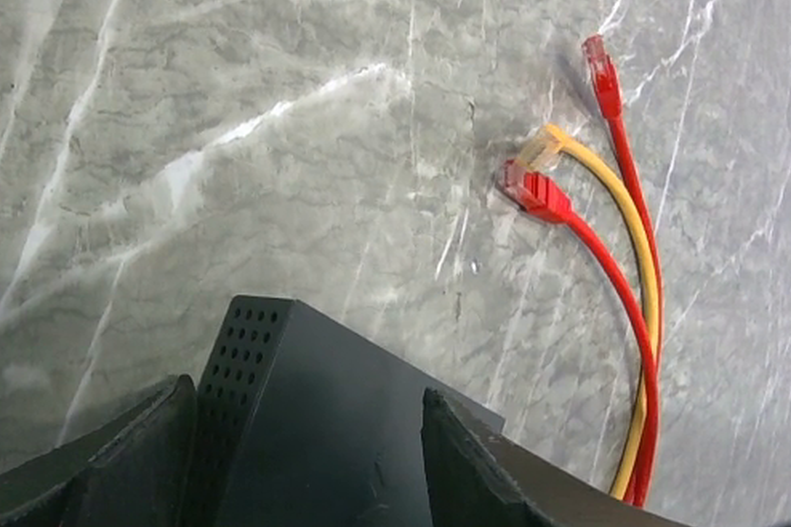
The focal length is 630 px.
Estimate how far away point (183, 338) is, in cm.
15.3
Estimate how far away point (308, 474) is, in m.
0.14
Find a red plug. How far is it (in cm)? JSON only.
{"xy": [532, 191], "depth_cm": 24.8}
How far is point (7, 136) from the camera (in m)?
0.12
